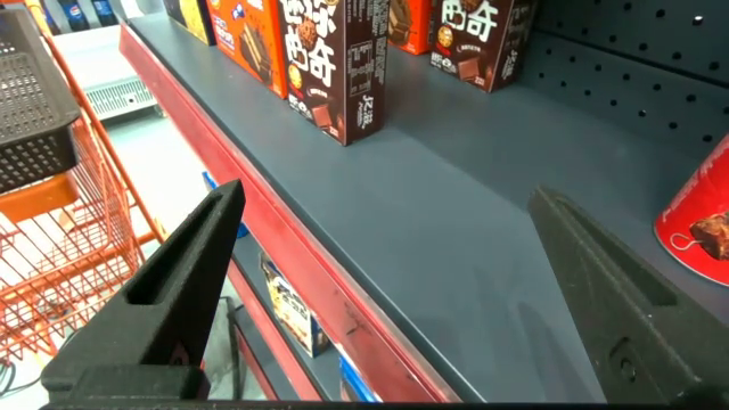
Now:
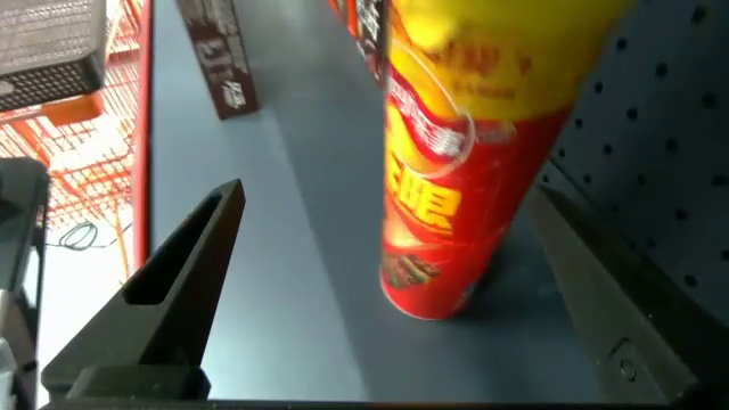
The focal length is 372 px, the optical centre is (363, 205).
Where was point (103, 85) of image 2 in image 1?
[77, 161]
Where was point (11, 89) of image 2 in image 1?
out of view
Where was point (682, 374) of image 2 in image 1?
on the gripper
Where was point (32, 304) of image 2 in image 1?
out of view
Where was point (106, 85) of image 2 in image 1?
[77, 160]
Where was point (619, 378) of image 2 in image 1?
on the gripper
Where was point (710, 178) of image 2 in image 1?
out of view
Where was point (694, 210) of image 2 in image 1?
out of view
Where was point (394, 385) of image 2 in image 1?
out of view
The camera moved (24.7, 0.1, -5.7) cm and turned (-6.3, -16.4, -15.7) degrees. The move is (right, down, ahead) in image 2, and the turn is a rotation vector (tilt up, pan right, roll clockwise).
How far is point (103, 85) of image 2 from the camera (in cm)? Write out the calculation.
Same point in image 1: (77, 161)
Lens distortion: small
With the camera's turn undone = (77, 161) rotated by (6.3, 16.4, 15.7) degrees = (237, 75)
Disparity in x = 237 - 103 = 134 px
Pixels from centre = 237 - 363 = -126 px
Depth = (focal length * move right - pixels from centre * move ahead) / disparity = (372 * 24.7 - (-126) * (-5.7)) / 134 = (9188.4 - 718.2) / 134 = 8470.2 / 134 = 63.2 cm
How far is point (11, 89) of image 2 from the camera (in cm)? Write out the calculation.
Same point in image 1: out of view, so can't triangulate
Depth by eye: about 56.5 cm
